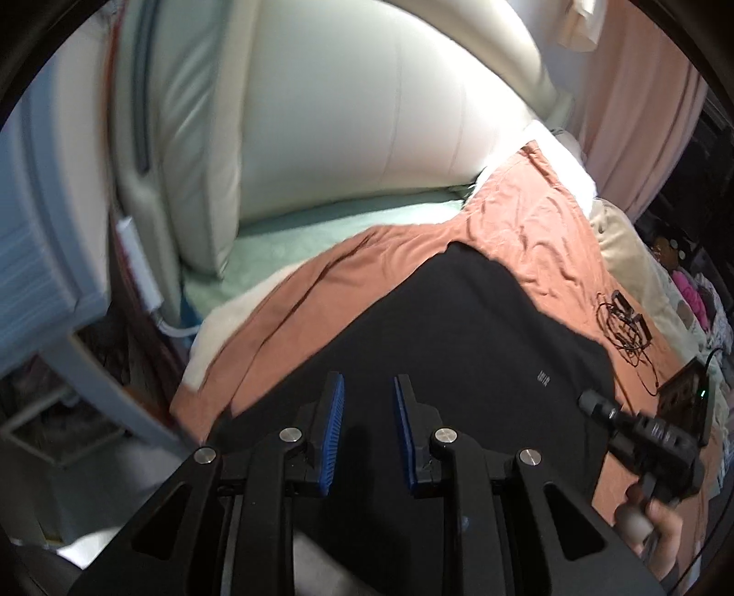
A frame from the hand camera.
Locate a salmon blanket with one point.
x=528, y=216
Estimate depth: the cream padded headboard at x=367, y=115. (in mm) No need to be exact. Say it as you would aloud.
three hundred thirty-six millimetres
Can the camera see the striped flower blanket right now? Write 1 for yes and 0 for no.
0
How far back from the lens is point x=400, y=272? (in mm) No need to be exact. Say it as you would aloud.
three hundred eighty-five millimetres
